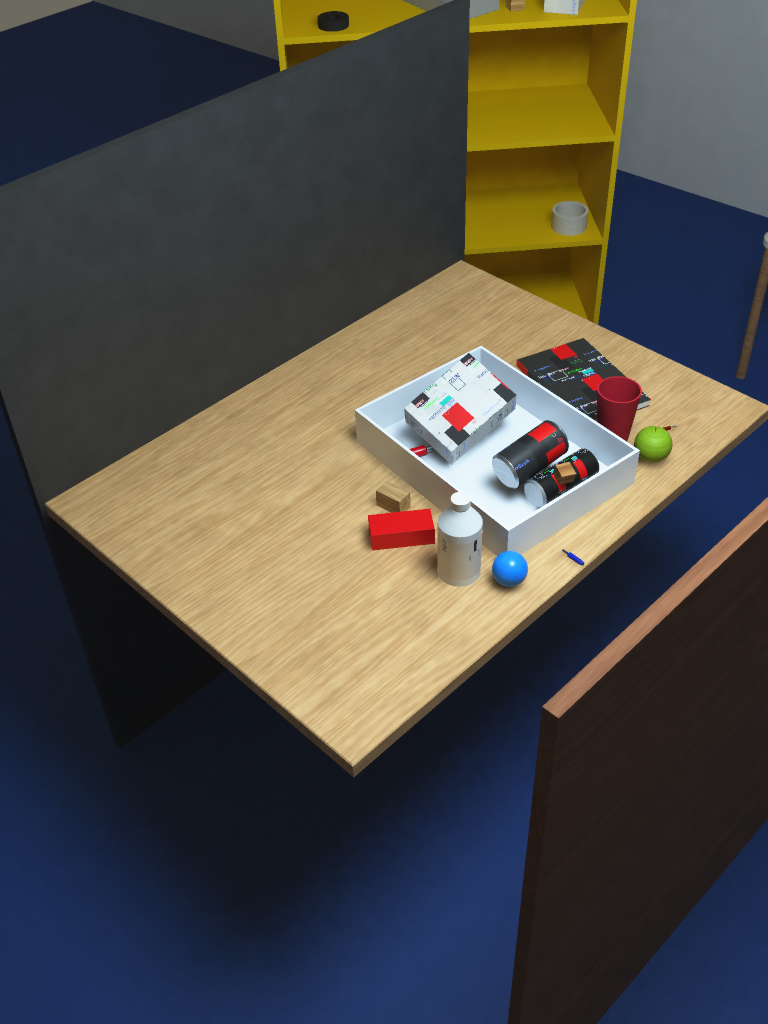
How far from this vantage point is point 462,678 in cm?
166.4

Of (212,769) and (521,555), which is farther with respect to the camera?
(212,769)

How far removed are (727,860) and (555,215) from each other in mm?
1598

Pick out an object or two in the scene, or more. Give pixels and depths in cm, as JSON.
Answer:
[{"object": "box", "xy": [460, 408], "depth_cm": 196.0}, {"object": "block", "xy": [564, 473], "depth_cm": 185.4}]

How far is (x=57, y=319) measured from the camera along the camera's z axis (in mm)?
1783

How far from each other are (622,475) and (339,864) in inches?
38.05

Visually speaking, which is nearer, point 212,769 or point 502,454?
point 502,454

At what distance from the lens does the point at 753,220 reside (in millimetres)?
3991

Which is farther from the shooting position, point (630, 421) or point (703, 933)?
point (703, 933)

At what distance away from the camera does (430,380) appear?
2071 mm

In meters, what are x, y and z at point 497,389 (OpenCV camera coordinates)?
(0.200, -0.215, 1.969)

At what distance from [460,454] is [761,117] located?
250.2 centimetres

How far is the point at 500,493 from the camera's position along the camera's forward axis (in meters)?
1.926

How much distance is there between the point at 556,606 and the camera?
2701 mm

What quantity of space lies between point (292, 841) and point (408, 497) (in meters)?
0.819

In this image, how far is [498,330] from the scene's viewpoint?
228.4cm

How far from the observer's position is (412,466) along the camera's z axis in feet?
6.279

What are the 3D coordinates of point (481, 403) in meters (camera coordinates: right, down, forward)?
(0.171, -0.190, 1.961)
